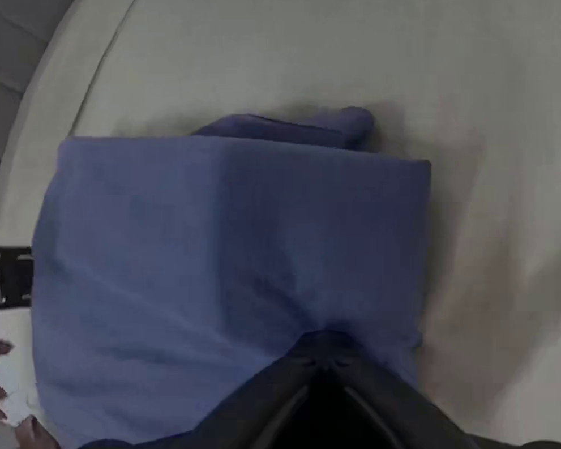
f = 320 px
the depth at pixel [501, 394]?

It's about 0.078m away.

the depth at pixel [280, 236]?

It's about 0.115m away.

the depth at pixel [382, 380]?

It's about 0.073m away.

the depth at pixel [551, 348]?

It's about 0.072m away.

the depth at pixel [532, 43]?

It's about 0.085m away.

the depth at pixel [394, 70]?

It's about 0.115m away.

